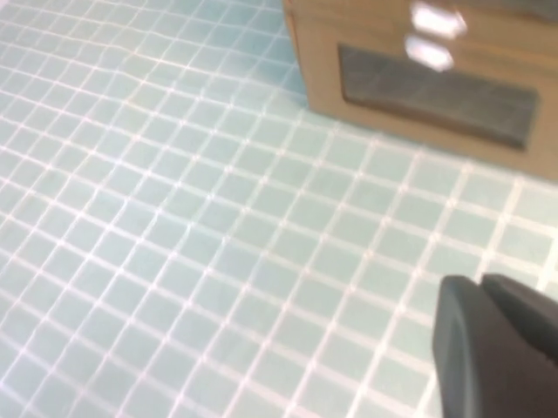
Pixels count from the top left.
(1) Quick one: depth of the spot at (337,385)?
[A] 17.7 inches
[B] 2.4 inches
[C] 4.7 inches
[D] 9.1 inches
Solution: [A] 17.7 inches
(2) Quick one: depth of the spot at (453,113)?
[A] 29.2 inches
[B] 44.4 inches
[C] 19.2 inches
[D] 67.5 inches
Solution: [C] 19.2 inches
(3) Quick one: depth of the spot at (467,256)?
[A] 10.2 inches
[B] 18.7 inches
[C] 62.9 inches
[D] 34.3 inches
Solution: [B] 18.7 inches
